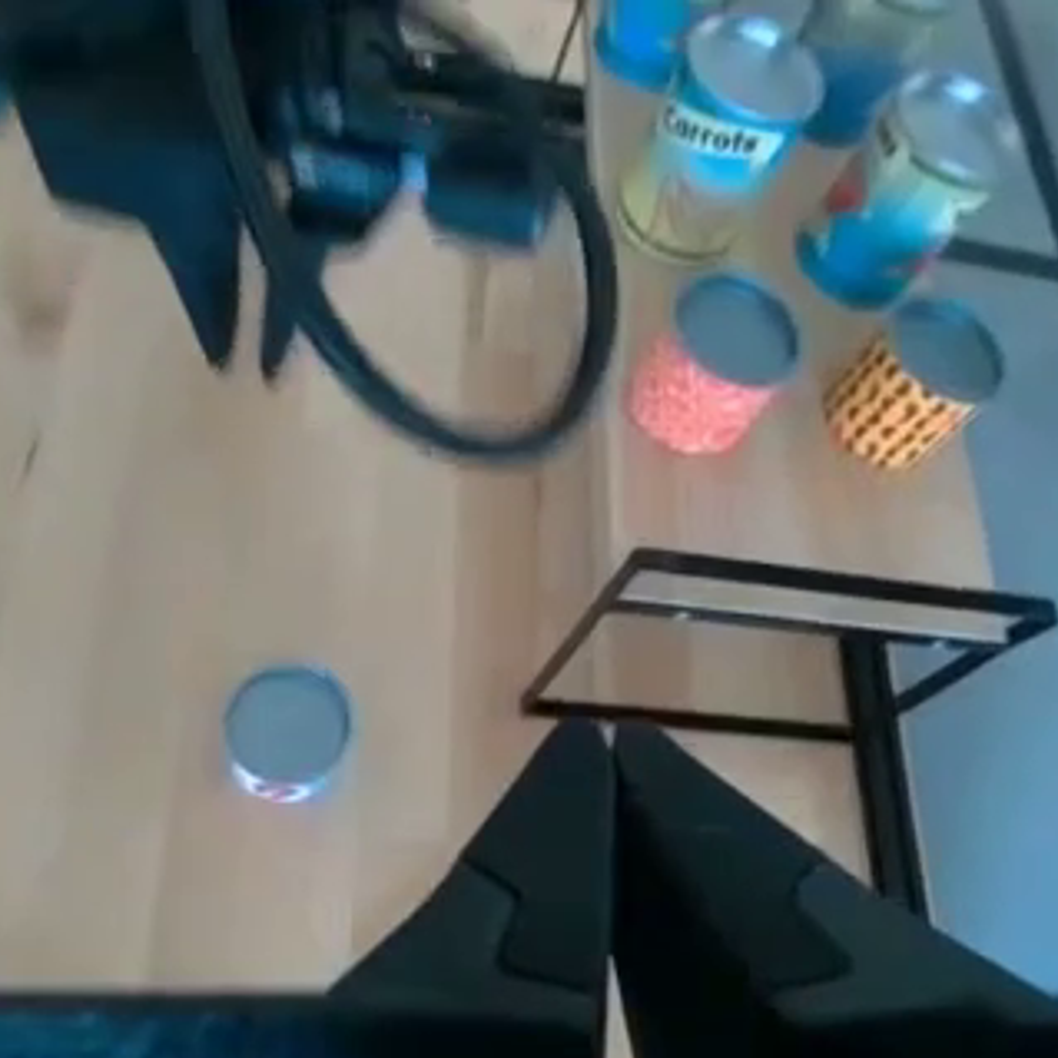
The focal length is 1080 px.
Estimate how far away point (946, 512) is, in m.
0.531
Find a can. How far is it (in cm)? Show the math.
Pixel: (744, 97)
Endpoints: (661, 114), (777, 165)
Span in pixels = sqrt((777 - 661)**2 + (165 - 114)**2) = 127 px
True span ~ 5.9 cm
Depth = focal length * true span / span in pixels = 1080 * 5.9 / 127 = 50.2 cm
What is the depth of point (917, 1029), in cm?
4.5
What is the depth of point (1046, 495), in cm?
192.9
